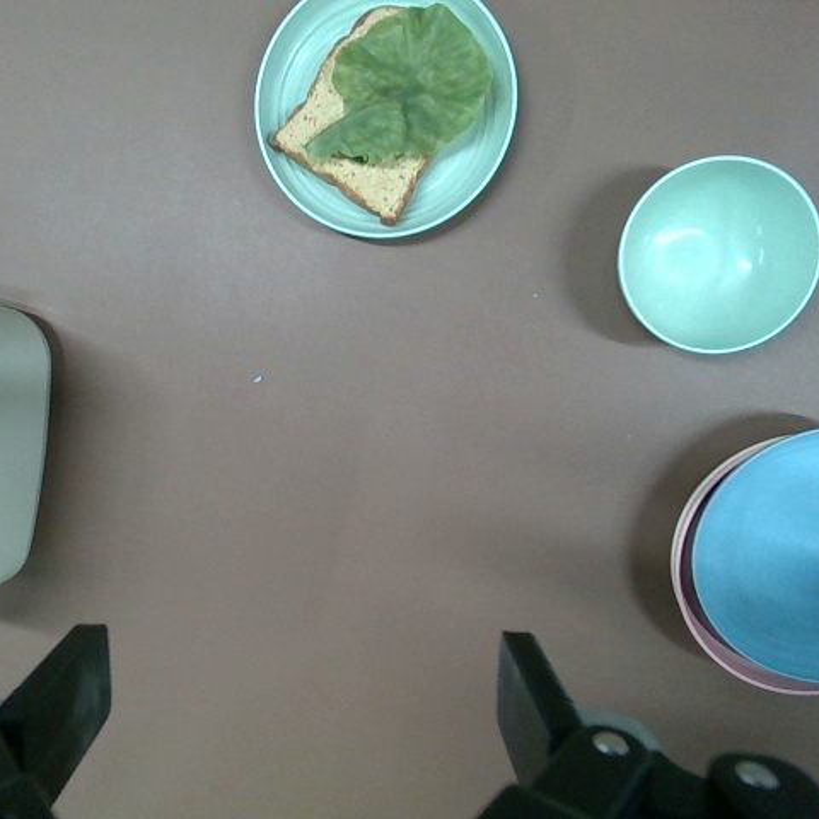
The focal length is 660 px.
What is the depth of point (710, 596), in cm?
50.8
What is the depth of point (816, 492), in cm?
50.1
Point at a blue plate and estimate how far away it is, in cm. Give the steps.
Pixel: (790, 541)
Opposite edges: (789, 439), (789, 674)
Span in the image = 674 - 439 = 235 px
Real span ≈ 18.0 cm
Distance from the camera = focal length · real span / span in the image = 660 · 18.0 / 235 = 50.6 cm
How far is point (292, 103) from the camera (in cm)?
51.7
